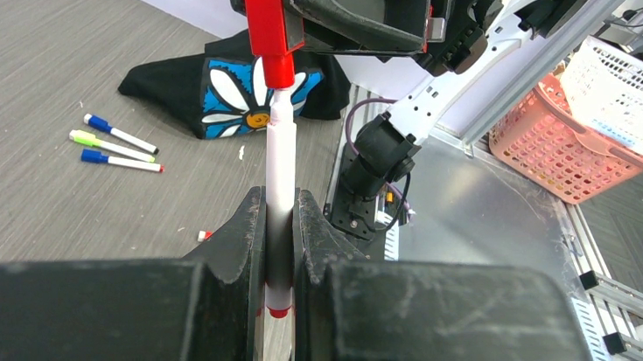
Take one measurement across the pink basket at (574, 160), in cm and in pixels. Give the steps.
Physical size ≈ 25.1 cm
Edges: (514, 107), (609, 188)
Size in the image = sqrt((609 - 514)^2 + (188 - 107)^2) = 125 px
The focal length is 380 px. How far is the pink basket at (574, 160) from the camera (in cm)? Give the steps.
Distance = focal length * physical size / size in the image = 380 * 25.1 / 125 = 76.3 cm
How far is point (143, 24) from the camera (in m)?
0.73
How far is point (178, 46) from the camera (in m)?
0.73
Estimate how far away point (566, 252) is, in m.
0.73
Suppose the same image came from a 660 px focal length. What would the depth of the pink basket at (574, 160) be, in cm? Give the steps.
Distance = focal length * physical size / size in the image = 660 * 25.1 / 125 = 132.5 cm
